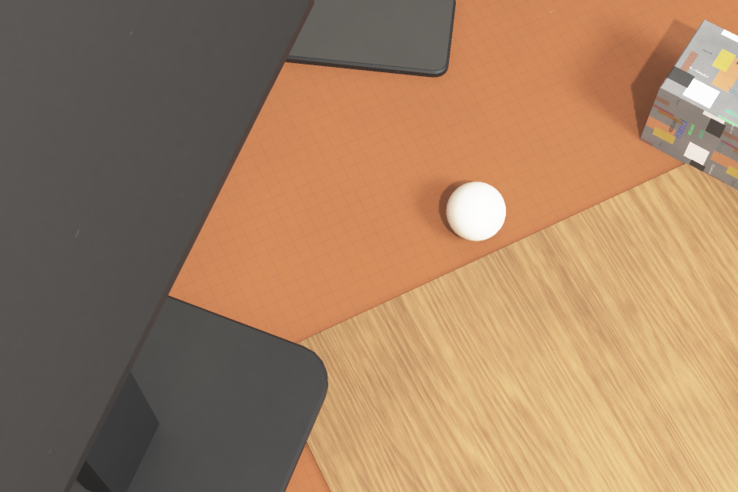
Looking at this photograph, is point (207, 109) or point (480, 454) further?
point (480, 454)

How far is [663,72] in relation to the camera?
0.914 meters

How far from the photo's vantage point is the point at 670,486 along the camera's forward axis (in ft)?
2.570

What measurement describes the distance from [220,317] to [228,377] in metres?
0.042

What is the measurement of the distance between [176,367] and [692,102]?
0.380 meters

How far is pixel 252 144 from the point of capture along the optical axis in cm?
89.1

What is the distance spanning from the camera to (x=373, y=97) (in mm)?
907

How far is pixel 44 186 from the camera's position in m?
0.487

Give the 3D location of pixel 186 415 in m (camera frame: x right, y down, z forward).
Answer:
(-0.117, 0.108, 0.795)

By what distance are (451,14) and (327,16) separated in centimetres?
9.3

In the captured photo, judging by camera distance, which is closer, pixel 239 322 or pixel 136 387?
pixel 136 387

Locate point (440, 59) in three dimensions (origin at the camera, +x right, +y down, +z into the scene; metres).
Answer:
(0.052, -0.136, 0.911)

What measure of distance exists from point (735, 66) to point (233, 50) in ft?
1.198

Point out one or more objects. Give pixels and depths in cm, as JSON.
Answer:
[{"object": "ball", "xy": [476, 211], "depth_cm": 82.5}]

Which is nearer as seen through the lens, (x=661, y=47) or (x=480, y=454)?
(x=480, y=454)

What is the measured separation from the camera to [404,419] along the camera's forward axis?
80.3 cm

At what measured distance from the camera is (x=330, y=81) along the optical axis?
91.3 cm

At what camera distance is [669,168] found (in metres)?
0.881
